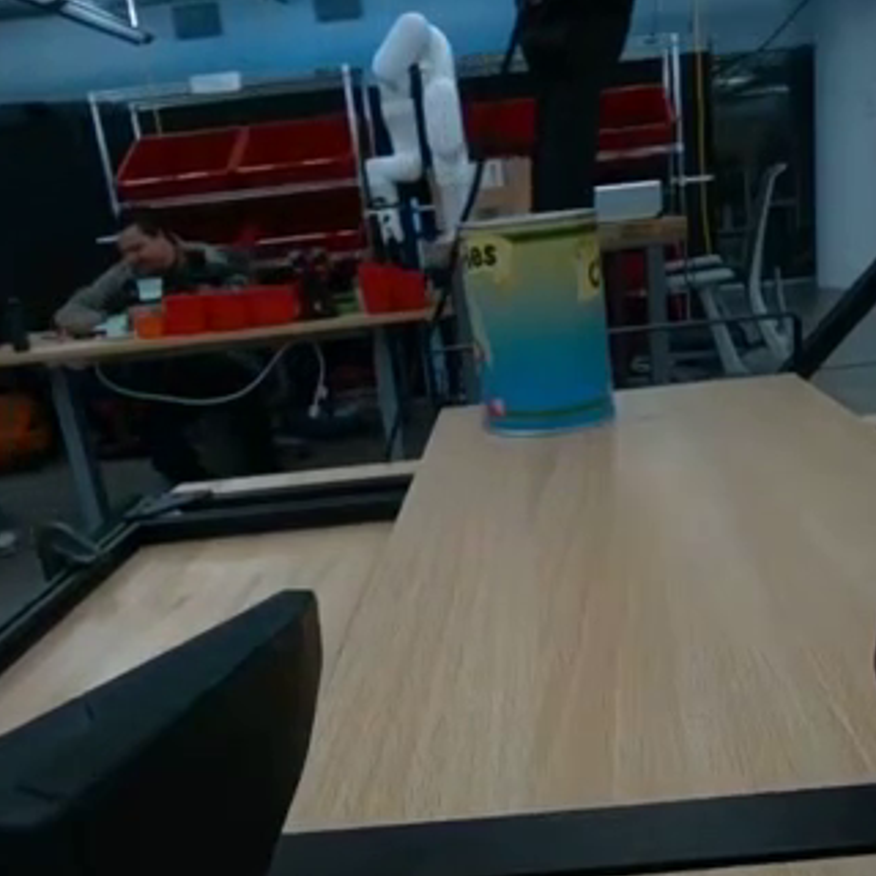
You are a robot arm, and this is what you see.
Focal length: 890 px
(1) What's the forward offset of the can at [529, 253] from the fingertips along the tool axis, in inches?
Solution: Measured along the approach axis, the fingertips are short of the can at [529, 253] by 12.3 inches.
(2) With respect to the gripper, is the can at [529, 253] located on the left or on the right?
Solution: The lateral correction needed for the can at [529, 253] is to the left.
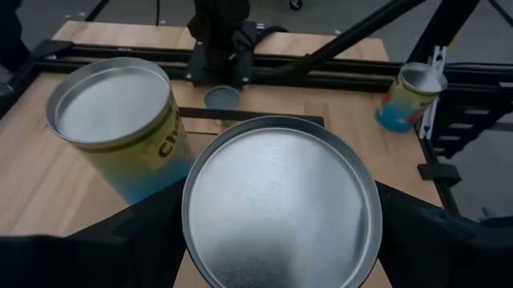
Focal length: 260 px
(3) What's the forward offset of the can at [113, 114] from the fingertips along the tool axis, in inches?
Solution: Measured along the approach axis, the fingertips are short of the can at [113, 114] by 1.8 inches.
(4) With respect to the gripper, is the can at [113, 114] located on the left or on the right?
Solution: The lateral correction needed for the can at [113, 114] is to the left.
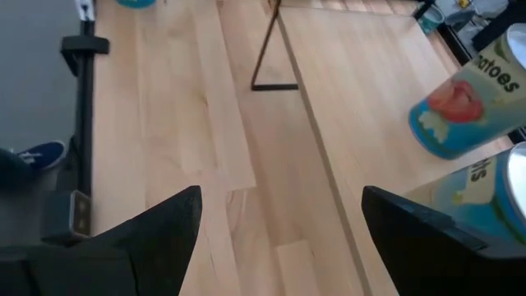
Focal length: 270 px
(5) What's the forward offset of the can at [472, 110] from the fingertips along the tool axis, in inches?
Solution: Measured along the approach axis, the fingertips are short of the can at [472, 110] by 4.4 inches.
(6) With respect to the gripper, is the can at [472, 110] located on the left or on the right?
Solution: The lateral correction needed for the can at [472, 110] is to the right.
